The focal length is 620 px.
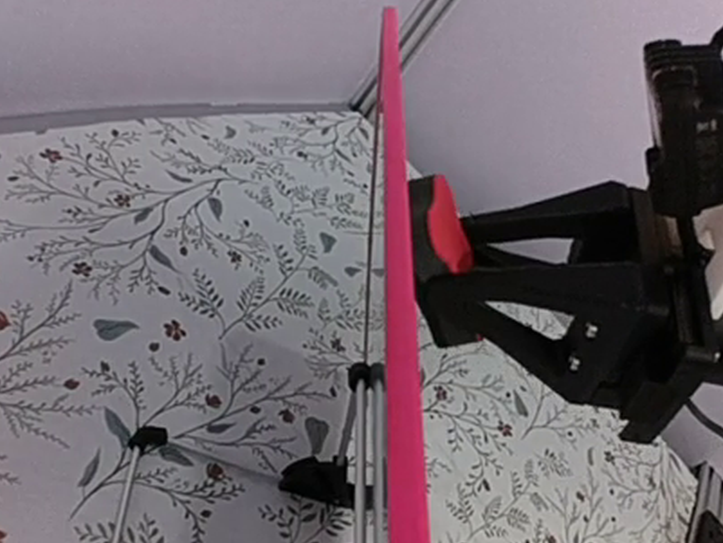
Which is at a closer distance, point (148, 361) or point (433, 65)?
point (148, 361)

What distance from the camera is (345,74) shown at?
84.2cm

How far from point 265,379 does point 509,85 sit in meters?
0.563

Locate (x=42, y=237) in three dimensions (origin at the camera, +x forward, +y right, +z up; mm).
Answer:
(409, -233, 27)

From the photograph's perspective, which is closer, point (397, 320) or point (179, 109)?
point (397, 320)

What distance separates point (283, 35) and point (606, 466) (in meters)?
0.607

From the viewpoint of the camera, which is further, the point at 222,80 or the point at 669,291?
the point at 222,80

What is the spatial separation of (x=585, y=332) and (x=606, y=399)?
38mm

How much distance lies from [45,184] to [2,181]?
1.43 inches

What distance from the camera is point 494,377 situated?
60.0 cm

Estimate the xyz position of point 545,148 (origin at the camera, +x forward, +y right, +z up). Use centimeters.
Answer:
(79.1, 24.5, 16.7)

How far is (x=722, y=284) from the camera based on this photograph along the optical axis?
0.188m

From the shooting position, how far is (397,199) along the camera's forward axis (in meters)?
0.154

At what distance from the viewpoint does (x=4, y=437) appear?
0.299m

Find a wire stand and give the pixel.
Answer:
[130, 477]

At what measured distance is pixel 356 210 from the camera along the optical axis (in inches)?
26.61

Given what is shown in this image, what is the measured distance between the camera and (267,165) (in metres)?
0.640

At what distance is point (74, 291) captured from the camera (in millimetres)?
396
